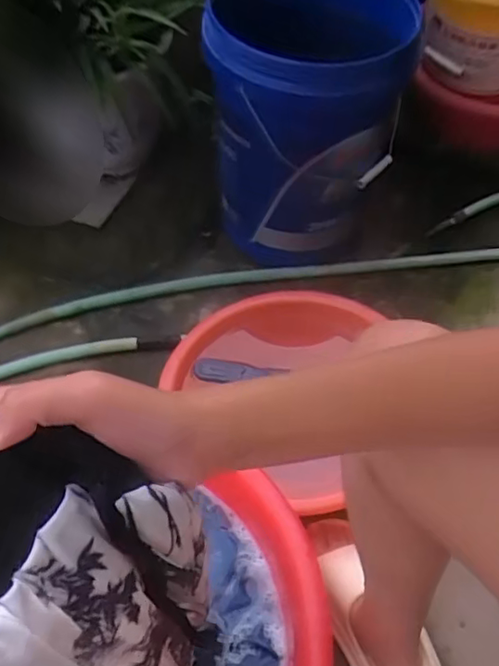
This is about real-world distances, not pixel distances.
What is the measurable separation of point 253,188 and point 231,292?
0.581 feet

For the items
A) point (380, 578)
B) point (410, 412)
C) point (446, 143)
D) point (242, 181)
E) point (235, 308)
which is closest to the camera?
point (410, 412)

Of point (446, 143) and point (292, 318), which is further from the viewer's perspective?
point (446, 143)

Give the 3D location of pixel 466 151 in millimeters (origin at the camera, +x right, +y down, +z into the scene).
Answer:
(395, -321, 1133)

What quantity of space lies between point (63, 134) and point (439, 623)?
3.260 feet

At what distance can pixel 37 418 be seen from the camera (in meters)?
0.242

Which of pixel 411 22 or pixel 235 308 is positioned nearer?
pixel 235 308

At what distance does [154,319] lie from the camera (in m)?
1.053

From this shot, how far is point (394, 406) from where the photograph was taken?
306 mm

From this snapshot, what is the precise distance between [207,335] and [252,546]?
0.328 meters

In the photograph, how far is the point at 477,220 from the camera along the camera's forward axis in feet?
3.659

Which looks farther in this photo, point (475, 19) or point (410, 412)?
point (475, 19)

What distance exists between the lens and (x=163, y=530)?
28.9 centimetres

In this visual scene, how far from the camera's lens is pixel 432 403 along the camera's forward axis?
0.309 meters

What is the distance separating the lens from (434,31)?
3.316ft

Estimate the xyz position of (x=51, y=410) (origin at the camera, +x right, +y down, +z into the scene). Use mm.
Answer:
(-80, 32, 243)

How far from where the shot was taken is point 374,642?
2.003 ft

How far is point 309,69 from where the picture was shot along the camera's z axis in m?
0.800

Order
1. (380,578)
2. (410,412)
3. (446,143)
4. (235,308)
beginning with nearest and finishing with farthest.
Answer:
(410,412) < (380,578) < (235,308) < (446,143)

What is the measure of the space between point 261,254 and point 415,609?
703 millimetres

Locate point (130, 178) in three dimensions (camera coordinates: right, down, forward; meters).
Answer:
(-0.225, -0.285, 1.214)

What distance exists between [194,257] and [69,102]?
1.028ft

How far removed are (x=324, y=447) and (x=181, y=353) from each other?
571mm
